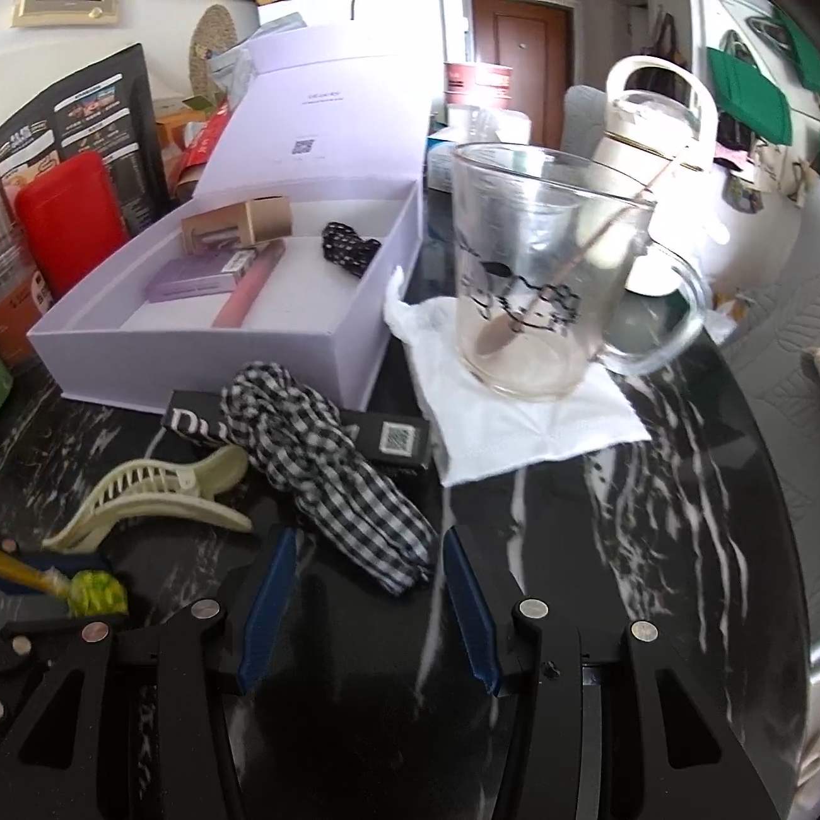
[request] If the image centre were the origin and the x-axis pointed left, would the red container near (70, 214)'s x value be positive or negative?
[reply] positive
[request] From the camera's own point of view, is the red container near (70, 214) toward its right or left?
[reply] left
